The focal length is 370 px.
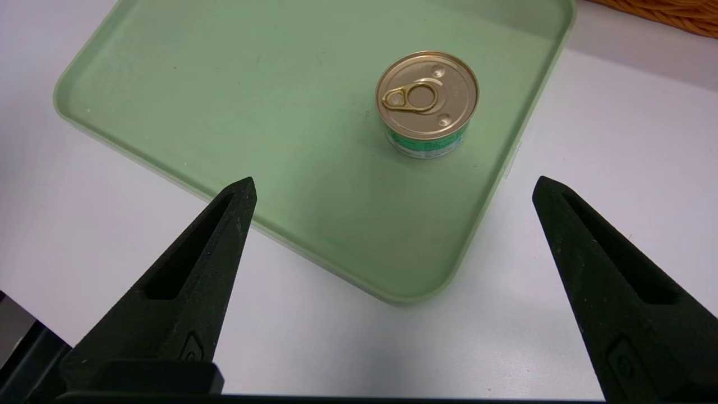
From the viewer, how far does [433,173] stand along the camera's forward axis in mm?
257

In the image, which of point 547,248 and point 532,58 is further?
point 532,58

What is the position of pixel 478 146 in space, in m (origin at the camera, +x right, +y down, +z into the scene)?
(0.083, -0.041, 0.258)

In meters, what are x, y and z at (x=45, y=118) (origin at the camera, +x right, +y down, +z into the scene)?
(-0.292, -0.080, 0.332)

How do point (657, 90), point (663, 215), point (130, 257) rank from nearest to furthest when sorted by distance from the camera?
point (663, 215)
point (657, 90)
point (130, 257)

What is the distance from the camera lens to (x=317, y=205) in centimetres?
26.5

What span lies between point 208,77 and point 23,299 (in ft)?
0.756

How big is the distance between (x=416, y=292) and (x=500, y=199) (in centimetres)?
8.5

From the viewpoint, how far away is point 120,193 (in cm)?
29.7

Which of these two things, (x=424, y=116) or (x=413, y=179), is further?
(x=413, y=179)

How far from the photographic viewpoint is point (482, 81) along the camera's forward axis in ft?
0.891

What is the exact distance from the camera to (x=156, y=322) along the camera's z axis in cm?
7.0

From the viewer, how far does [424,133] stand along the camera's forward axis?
230mm

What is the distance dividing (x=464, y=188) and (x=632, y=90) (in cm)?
13.8

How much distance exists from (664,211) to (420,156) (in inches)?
6.21

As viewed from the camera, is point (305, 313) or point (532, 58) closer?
point (305, 313)

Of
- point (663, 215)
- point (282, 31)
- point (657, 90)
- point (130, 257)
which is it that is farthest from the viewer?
point (282, 31)

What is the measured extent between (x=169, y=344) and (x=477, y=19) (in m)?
0.306

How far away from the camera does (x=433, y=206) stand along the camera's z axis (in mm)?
251

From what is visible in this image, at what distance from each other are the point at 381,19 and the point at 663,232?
0.254 m

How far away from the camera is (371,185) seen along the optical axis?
0.263 metres

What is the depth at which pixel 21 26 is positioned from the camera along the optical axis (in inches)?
14.63

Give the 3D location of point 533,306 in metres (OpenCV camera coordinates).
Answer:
(0.107, 0.064, 0.225)
